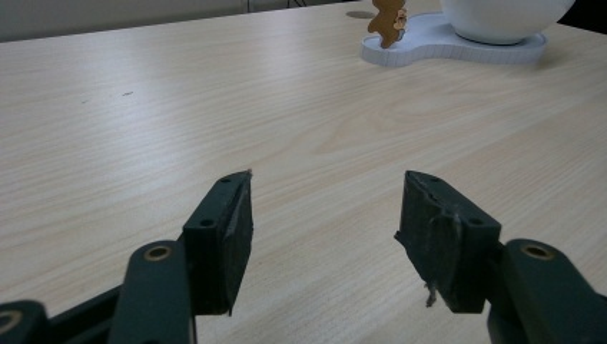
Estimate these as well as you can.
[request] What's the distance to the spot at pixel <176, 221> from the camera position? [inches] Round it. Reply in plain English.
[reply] The camera is separated from the spot at pixel <176, 221> by 6 in.
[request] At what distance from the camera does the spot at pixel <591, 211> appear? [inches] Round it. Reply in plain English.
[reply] Looking through the camera, the spot at pixel <591, 211> is about 7 in away.
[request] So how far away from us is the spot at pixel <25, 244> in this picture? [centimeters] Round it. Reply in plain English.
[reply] From where the picture was taken, the spot at pixel <25, 244> is about 14 cm away.
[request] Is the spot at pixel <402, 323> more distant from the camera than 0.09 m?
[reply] Yes
